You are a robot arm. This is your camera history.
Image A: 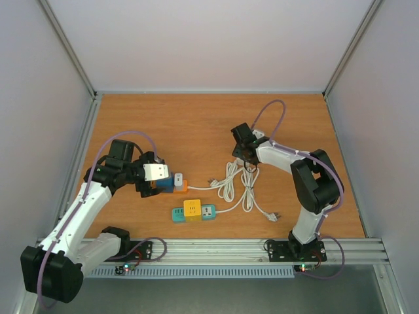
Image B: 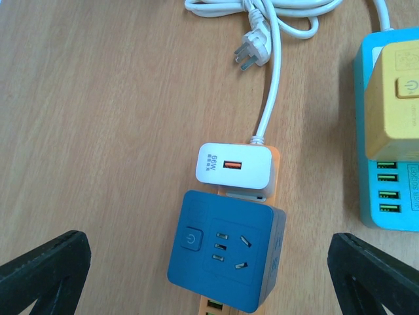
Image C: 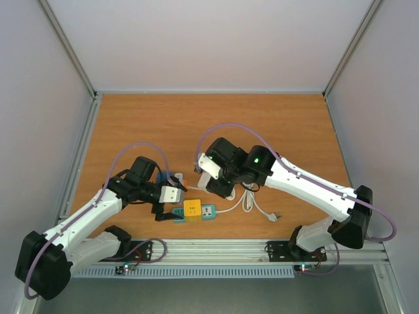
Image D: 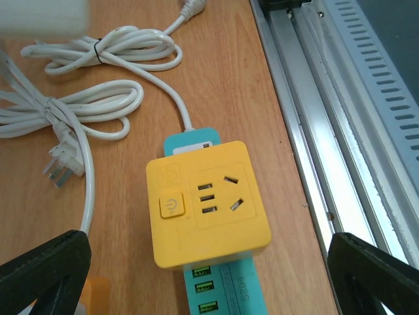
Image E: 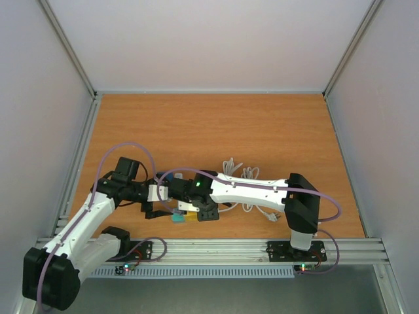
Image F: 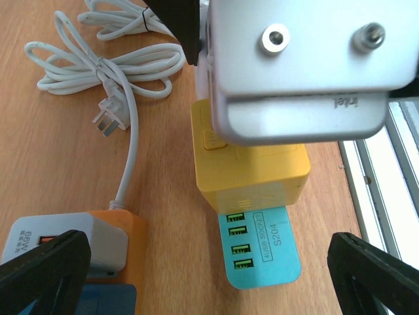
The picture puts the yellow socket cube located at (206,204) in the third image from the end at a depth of 5.2 inches.
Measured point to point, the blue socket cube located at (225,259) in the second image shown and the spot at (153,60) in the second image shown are 10.2 inches apart.
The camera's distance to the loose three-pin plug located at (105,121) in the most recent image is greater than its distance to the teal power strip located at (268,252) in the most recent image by 3.4 inches.
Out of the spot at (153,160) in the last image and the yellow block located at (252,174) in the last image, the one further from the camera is the spot at (153,160) in the last image.
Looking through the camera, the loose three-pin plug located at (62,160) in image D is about 8.6 inches away.
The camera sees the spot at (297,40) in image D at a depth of 12.1 inches.
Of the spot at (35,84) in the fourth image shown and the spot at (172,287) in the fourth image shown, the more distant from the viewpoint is the spot at (35,84) in the fourth image shown.
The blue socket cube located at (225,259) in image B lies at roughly 5.9 inches from the camera.
